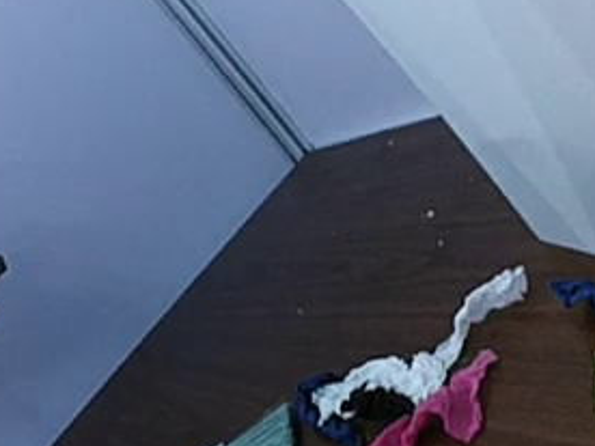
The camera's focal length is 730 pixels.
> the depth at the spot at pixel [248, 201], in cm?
Around 101.9cm.
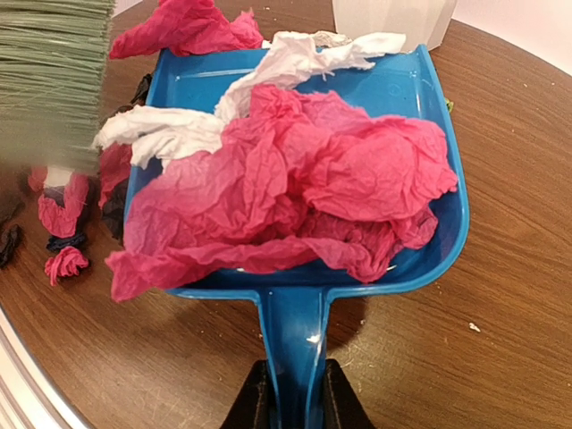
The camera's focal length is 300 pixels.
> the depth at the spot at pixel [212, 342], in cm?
Around 16.6cm.
